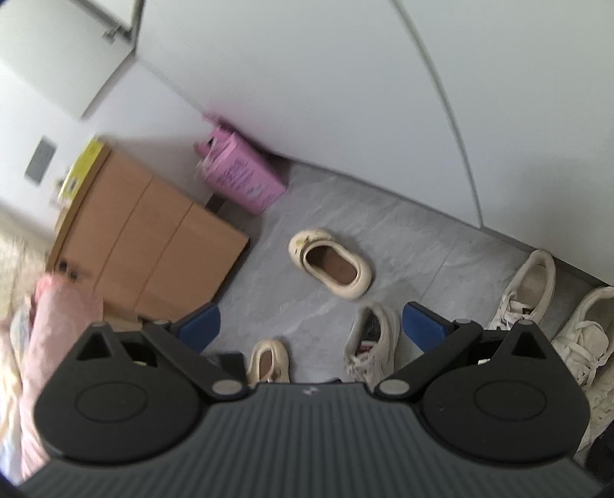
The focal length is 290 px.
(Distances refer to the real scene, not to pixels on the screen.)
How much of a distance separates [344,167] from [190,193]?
0.766 m

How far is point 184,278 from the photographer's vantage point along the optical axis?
0.819 meters

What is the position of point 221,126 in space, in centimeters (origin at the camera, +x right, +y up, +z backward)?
(-33.0, 42.1, -95.1)

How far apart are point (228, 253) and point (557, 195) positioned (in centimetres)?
85.5

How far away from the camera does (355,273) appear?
2.068ft

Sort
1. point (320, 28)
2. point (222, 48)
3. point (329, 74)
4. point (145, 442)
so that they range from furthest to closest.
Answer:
point (222, 48) → point (329, 74) → point (320, 28) → point (145, 442)

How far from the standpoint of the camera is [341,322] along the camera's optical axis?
0.635m

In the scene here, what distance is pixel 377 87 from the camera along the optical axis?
1.013 feet

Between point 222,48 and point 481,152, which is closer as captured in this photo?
point 481,152

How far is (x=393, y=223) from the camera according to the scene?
0.669 m

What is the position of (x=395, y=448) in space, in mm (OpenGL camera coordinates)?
(15, -37, -40)

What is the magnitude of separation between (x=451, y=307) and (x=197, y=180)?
106.6 centimetres

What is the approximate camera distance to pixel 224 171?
0.875 metres

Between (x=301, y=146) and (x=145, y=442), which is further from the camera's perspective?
(x=301, y=146)

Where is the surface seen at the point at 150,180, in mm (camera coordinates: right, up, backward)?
(-431, 164, -664)

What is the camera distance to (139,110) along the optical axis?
889 millimetres

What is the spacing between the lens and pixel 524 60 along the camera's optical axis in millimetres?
139

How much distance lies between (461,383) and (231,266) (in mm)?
905

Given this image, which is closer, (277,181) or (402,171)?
(402,171)

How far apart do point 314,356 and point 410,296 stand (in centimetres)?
26.2

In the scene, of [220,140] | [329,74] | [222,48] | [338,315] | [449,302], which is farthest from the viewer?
[220,140]

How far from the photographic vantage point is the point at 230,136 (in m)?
0.908

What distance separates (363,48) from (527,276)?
16.34 inches
